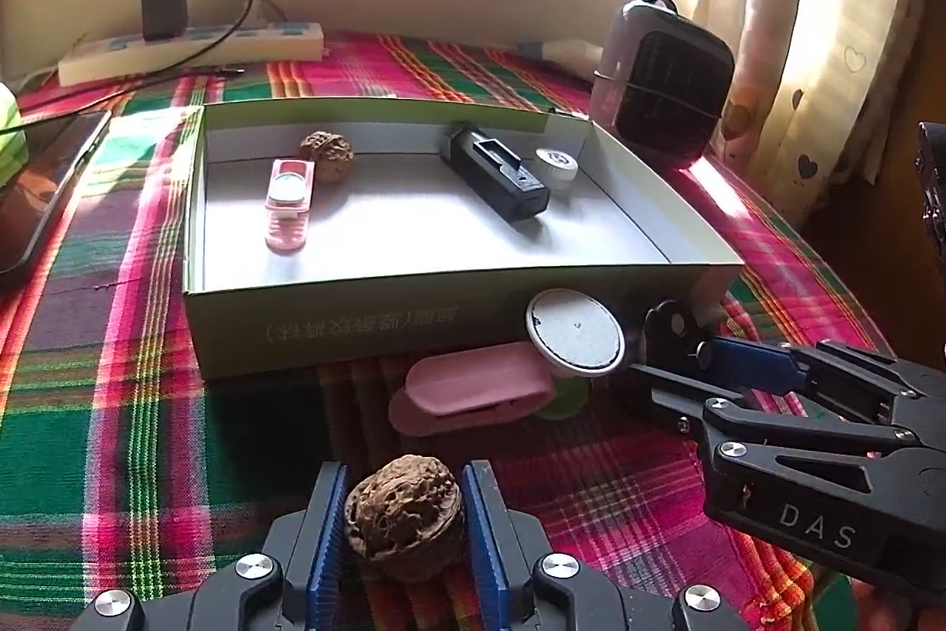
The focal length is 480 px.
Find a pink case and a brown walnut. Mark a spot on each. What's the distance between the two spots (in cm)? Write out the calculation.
Pink case: pixel (467, 386), depth ~ 12.8 cm
Brown walnut: pixel (405, 516), depth ~ 9.8 cm
Offset in the image plane ~ 3.1 cm
Depth offset = 12.8 - 9.8 = 3.0 cm
Total distance = sqrt(offset in the image plane**2 + depth offset**2) = sqrt(3.1**2 + 3.0**2) = 4.3 cm
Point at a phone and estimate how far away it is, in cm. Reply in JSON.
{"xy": [11, 208], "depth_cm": 17.2}
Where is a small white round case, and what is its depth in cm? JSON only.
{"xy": [555, 162], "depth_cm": 24.5}
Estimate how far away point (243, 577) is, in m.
0.074
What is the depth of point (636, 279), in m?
0.164
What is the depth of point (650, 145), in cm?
32.1
